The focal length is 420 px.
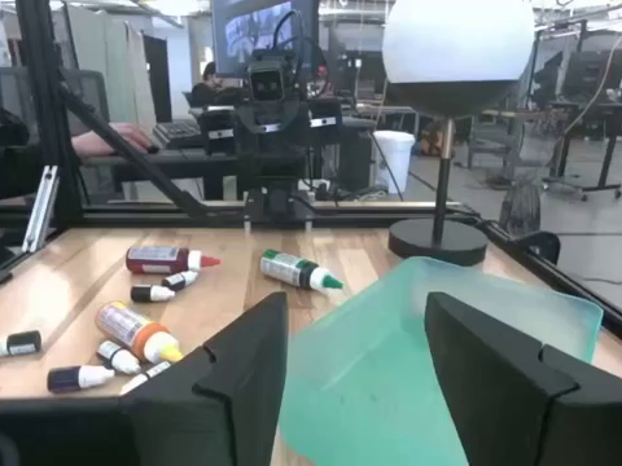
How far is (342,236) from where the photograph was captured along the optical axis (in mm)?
719

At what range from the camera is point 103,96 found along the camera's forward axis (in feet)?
5.425

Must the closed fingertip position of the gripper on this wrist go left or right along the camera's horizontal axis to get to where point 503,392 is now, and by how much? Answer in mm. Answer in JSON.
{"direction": "right", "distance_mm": 20}

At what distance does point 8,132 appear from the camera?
88.4 centimetres

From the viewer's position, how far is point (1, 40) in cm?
267.8

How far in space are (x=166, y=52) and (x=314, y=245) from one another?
330.9 centimetres

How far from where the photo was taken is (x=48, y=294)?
505 millimetres

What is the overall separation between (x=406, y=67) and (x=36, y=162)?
2.374 feet

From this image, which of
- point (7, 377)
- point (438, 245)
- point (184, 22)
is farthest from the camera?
point (184, 22)

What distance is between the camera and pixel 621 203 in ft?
13.465

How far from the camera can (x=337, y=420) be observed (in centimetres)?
27.4

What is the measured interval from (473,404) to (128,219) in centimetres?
75.2

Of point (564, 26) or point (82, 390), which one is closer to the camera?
point (82, 390)

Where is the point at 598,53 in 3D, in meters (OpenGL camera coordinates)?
(2.853, 1.783, -4.110)

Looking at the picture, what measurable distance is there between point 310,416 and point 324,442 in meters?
0.021

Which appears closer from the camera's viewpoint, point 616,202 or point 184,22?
point 184,22

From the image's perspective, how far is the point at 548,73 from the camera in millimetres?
4371

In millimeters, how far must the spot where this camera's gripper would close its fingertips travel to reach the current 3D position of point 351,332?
274

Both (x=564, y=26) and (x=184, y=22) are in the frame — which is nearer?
(x=184, y=22)

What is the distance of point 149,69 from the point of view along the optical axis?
130.01 inches

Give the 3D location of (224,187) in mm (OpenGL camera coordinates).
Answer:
(-236, 126, -1160)

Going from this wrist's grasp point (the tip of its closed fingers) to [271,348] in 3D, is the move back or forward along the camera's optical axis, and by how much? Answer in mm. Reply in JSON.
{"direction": "back", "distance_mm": 26}

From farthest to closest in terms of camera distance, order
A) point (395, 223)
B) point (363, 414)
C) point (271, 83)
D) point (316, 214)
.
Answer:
point (316, 214) → point (395, 223) → point (271, 83) → point (363, 414)

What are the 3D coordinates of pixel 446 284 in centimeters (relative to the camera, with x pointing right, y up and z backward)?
(14.6, -5.5, -45.2)

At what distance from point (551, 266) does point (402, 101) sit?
0.315 metres

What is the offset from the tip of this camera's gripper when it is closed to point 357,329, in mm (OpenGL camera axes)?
(29, -68, -270)

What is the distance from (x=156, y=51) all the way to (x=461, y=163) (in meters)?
3.761
